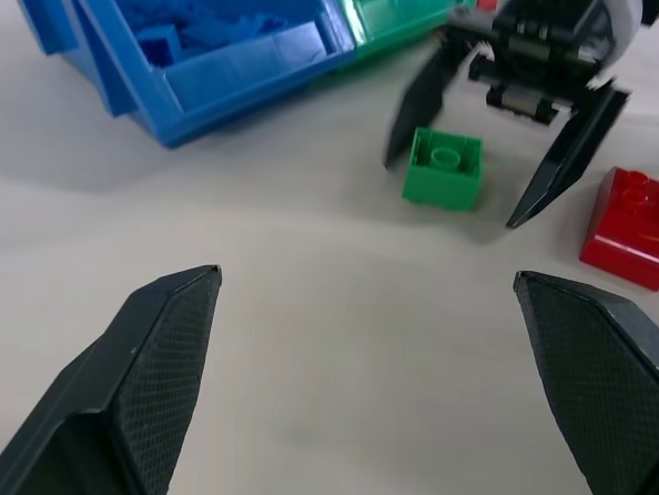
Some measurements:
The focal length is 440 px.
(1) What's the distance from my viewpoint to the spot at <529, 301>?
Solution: ~9.6 cm
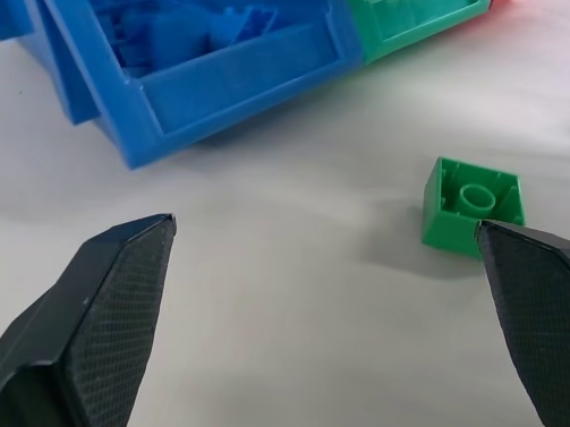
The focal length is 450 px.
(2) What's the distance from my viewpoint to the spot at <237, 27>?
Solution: ~22.3 cm
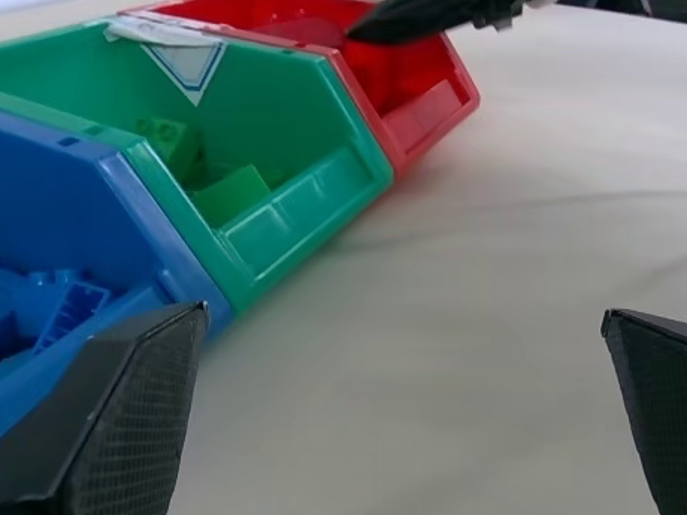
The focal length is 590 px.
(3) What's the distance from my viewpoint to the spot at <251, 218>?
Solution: ~22.1 cm
